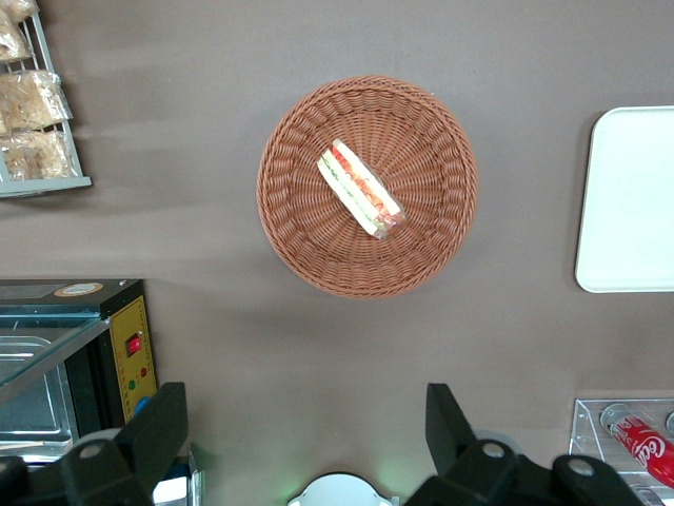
### What distance along the pointing axis separates the jaws from the basket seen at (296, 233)?
A: 8.7 in
B: 17.3 in
B

### does the gripper need to shift left to line up with the sandwich
A: No
B: Yes
A

### distance left right from fingers to the basket?
A: left: 1.9 in
B: right: 1.9 in
A

### gripper pushed 10 in where it points... still short of the sandwich?
A: No
B: Yes
B

### Relative to the claw's center line in the wrist camera, how far up or down is the sandwich?
A: down: 3.1 in
B: up: 3.1 in
B

